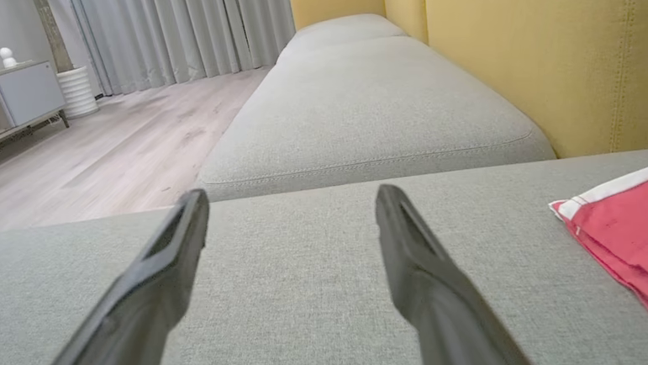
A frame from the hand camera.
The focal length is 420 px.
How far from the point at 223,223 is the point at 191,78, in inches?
Around 142.3 inches
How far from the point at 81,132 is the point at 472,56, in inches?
Around 98.0 inches
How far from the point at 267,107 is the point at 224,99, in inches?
Around 76.3 inches
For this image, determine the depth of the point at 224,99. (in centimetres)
Around 271.3 centimetres
